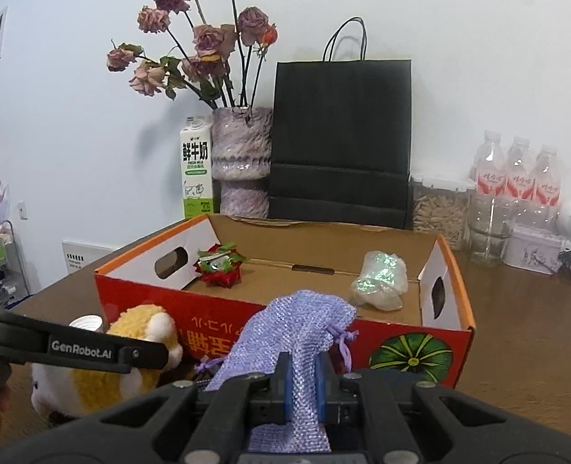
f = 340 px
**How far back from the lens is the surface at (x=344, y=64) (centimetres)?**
54.7 cm.

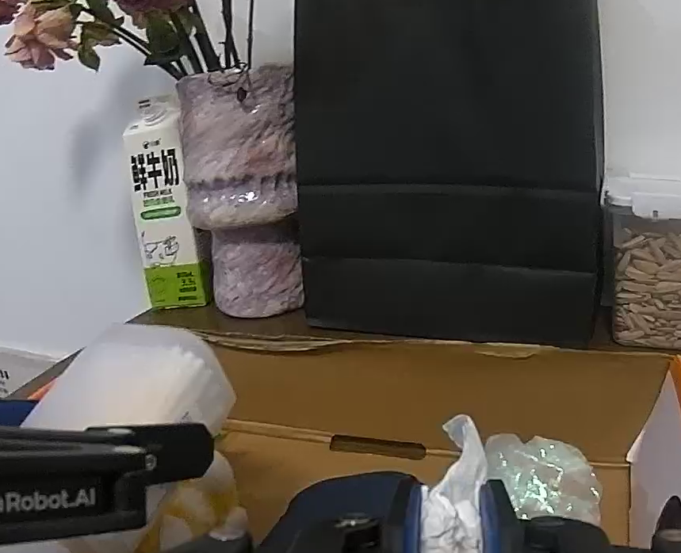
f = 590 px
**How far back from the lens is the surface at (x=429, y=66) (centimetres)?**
44.0 cm.

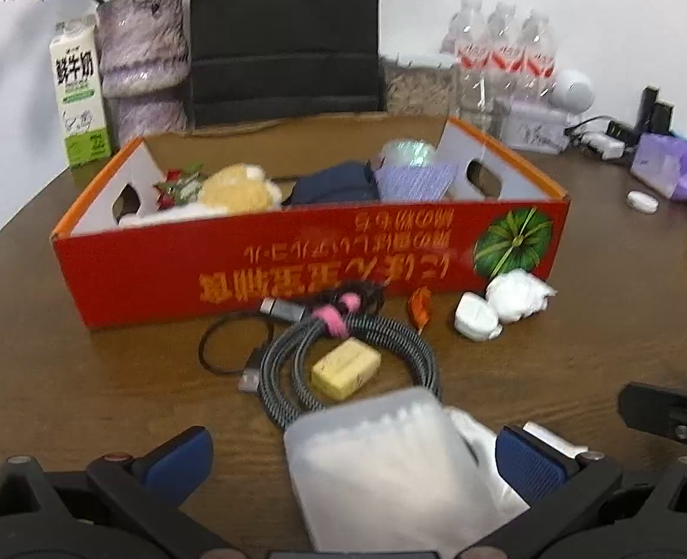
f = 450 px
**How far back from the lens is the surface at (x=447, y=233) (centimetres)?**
26.7 cm.

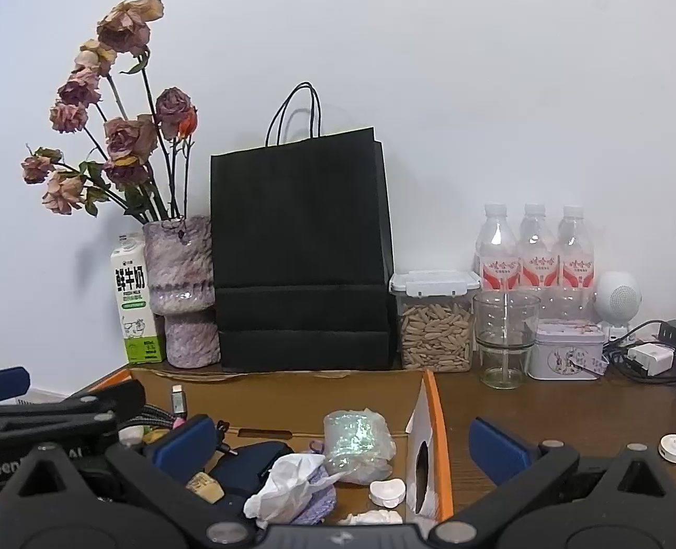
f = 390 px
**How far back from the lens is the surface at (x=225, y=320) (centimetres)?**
56.6 cm.

